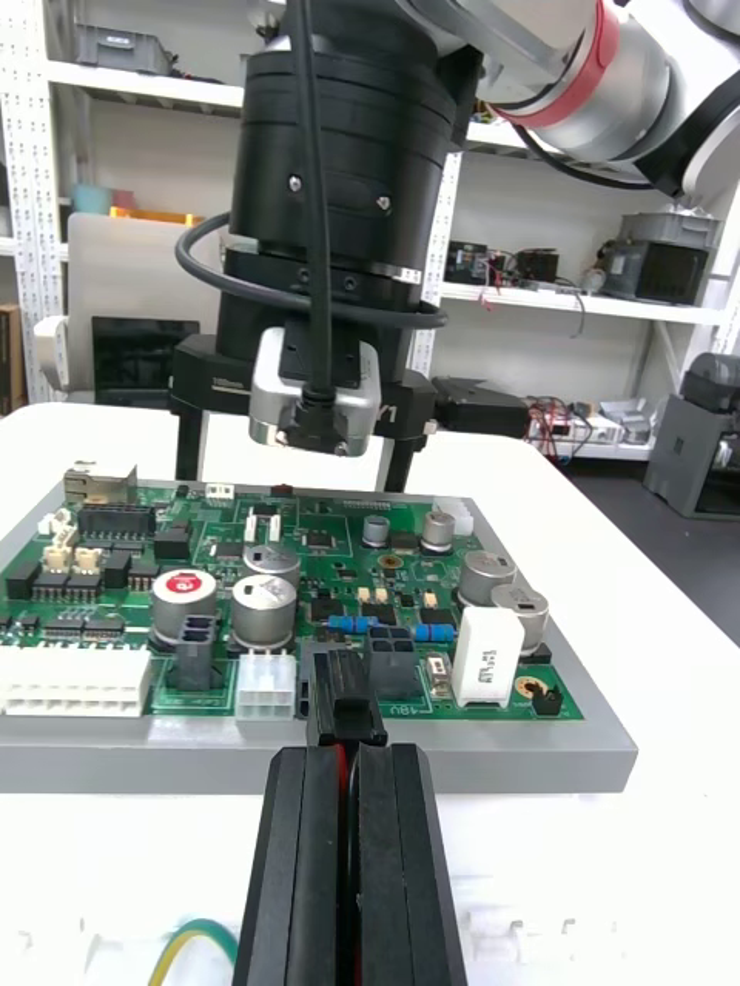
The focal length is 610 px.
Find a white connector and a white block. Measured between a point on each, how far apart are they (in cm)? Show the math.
White connector: at (261, 686), depth ~ 14.0 cm
White block: at (486, 655), depth ~ 14.3 cm
Offset across the image ~ 5.3 cm
Depth offset = 14.3 - 14.0 = 0.3 cm
Straight-line distance = sqrt(offset across the image**2 + depth offset**2) = sqrt(5.3**2 + 0.3**2) = 5.3 cm
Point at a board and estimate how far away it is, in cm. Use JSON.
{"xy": [346, 566], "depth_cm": 21.8}
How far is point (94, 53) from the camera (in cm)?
188.7
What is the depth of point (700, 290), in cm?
255.0
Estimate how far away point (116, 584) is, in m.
0.191
